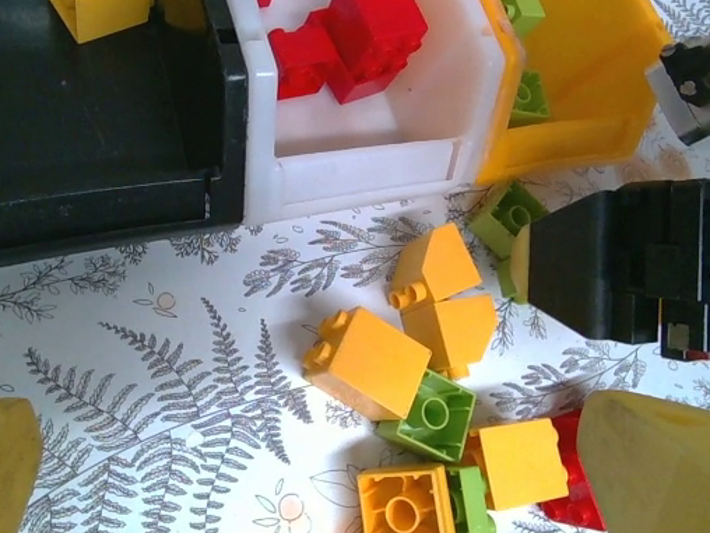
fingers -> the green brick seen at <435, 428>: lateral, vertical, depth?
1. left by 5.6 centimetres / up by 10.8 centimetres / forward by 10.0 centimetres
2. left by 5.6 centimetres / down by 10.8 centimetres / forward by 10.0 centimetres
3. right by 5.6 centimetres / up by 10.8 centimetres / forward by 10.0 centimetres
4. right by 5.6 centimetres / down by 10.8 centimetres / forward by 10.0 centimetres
4

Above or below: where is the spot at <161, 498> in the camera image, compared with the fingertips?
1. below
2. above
1

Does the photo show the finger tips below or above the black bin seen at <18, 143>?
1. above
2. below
2

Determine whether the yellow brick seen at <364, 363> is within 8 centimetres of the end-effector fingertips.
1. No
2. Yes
1

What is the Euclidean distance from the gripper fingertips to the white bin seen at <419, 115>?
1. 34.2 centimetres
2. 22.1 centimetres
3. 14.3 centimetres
2

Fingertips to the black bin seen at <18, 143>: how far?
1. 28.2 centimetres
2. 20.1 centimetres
2

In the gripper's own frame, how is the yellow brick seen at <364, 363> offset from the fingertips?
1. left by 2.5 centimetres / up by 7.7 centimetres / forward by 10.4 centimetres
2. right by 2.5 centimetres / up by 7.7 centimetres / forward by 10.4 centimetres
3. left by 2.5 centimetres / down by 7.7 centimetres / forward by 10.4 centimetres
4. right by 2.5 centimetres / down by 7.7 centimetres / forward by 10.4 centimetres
4

